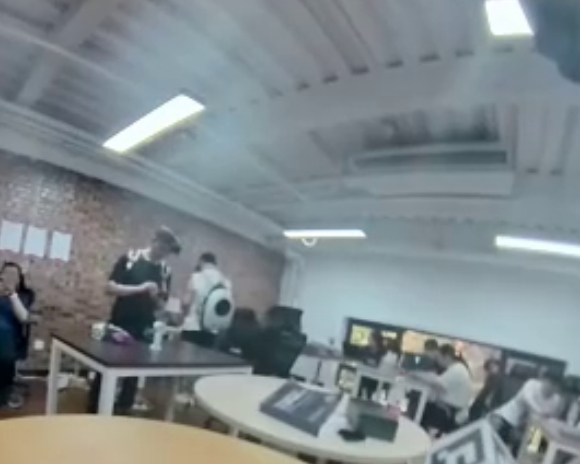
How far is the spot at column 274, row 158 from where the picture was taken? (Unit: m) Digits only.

3.83

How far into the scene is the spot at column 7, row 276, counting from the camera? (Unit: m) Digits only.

1.89

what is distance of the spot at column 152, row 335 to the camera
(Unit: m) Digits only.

1.93

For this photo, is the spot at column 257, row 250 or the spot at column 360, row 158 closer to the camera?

spot at column 360, row 158

